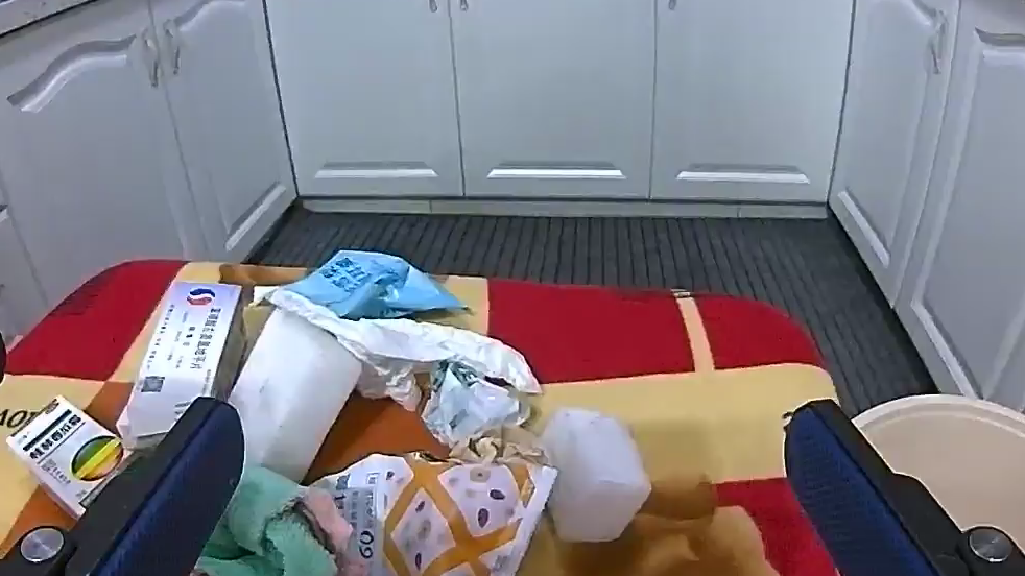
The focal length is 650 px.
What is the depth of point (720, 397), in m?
0.341
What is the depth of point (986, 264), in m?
0.773
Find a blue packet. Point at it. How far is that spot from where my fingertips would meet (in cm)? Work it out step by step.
Where the fingertips would meet: at (509, 402), depth ≈ 12.9 cm
Blue packet: at (362, 285), depth ≈ 38.6 cm
Ahead = object depth - fingertip depth = 38.6 - 12.9 = 25.7 cm
Right of the fingertips ≈ -8.7 cm
Down from the fingertips ≈ 0.1 cm
Total distance = √(ahead² + right² + down²) = √(25.7² + (-8.7)² + 0.1²) = 27.1 cm
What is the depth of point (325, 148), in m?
1.593
